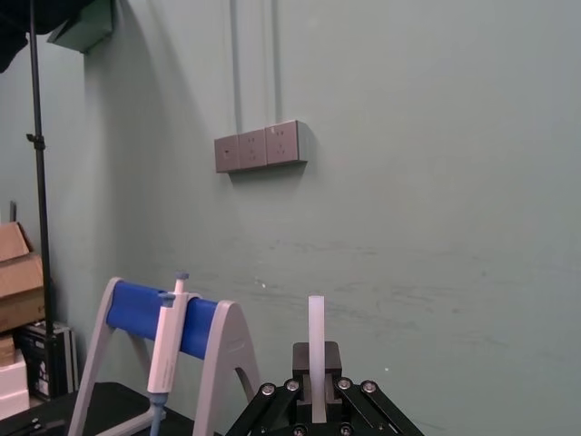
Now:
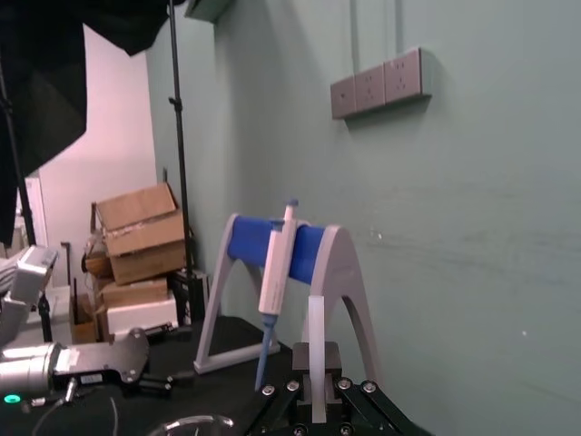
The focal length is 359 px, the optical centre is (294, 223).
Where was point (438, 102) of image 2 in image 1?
[313, 168]
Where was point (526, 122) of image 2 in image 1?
[381, 193]
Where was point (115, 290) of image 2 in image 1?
out of view
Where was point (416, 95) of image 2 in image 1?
[294, 161]
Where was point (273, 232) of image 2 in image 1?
[163, 307]
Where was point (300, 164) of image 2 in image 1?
[182, 212]
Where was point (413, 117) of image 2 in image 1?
[291, 179]
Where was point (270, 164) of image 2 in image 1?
[150, 209]
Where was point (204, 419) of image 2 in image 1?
out of view
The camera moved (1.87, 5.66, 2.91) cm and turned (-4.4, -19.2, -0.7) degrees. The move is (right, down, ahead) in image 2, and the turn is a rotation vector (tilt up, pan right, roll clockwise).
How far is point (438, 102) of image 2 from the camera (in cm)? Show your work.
Same point in image 1: (313, 168)
Lens distortion: small
With the camera's turn undone = (313, 168) rotated by (4.4, 19.2, 0.7) degrees = (443, 135)
Disparity in y = 135 - 102 = 33 px
Pixels from centre = 135 - 223 = -88 px
Depth = (focal length × move down - pixels from centre × move ahead) / disparity = (359 × 5.66 - (-88) × 2.91) / 33 = (2031.94 - (-256.08)) / 33 = 2288.02 / 33 = 69.3 cm
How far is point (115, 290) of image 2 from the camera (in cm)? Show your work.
Same point in image 1: out of view, so can't triangulate
Depth by eye ≈ 167.1 cm
